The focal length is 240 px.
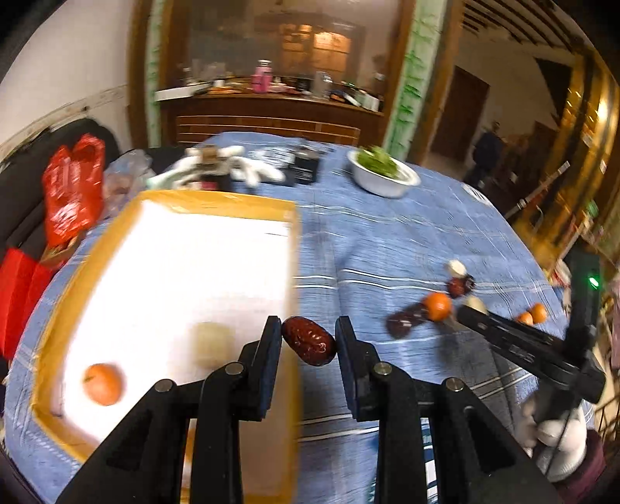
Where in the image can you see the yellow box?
(93, 256)

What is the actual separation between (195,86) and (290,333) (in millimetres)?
1330

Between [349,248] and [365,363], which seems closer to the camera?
[365,363]

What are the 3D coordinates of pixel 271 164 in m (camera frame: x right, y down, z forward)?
(-0.078, -0.200, 0.464)

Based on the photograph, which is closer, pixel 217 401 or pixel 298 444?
pixel 217 401

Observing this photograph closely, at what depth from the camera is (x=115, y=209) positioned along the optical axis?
59.2 cm

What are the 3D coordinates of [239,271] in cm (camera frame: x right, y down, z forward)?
(-7.6, 1.2, 25.7)

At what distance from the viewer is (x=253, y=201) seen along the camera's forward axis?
29.6 cm

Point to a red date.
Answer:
(308, 346)

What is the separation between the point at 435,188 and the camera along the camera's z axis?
1.759 ft

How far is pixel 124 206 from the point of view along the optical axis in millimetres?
633

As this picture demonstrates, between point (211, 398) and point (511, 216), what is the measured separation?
8.678 feet

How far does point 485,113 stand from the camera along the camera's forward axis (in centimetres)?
301.3

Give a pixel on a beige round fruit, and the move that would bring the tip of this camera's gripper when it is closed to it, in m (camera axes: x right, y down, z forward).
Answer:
(211, 344), offset (-0.071, 0.027, 0.028)

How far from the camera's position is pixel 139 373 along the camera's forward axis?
0.151 metres

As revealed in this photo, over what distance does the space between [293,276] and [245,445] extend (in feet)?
0.593

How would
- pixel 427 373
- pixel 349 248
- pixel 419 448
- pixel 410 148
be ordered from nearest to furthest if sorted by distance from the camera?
1. pixel 419 448
2. pixel 427 373
3. pixel 349 248
4. pixel 410 148

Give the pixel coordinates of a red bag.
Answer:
(72,190)

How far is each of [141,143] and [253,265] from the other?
1.587 metres

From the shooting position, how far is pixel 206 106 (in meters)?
0.942

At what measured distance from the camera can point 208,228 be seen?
0.297 meters
